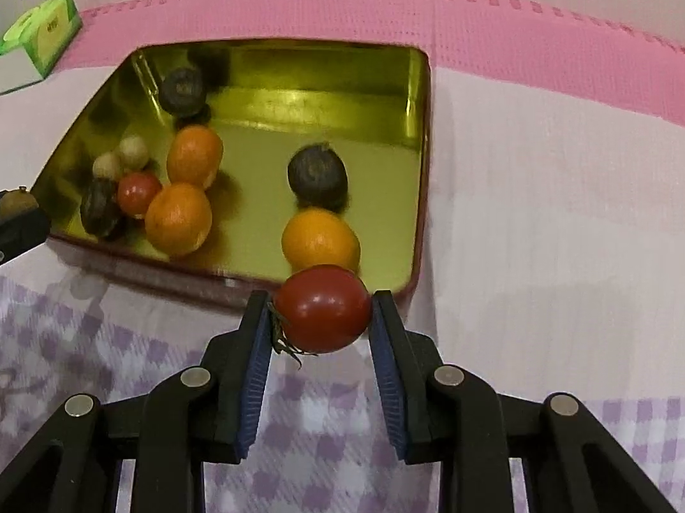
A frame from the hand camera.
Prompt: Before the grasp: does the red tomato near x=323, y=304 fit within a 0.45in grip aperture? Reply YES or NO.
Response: NO

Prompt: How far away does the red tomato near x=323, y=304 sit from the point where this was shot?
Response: About 4.2in

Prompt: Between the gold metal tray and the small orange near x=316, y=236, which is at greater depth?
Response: The gold metal tray

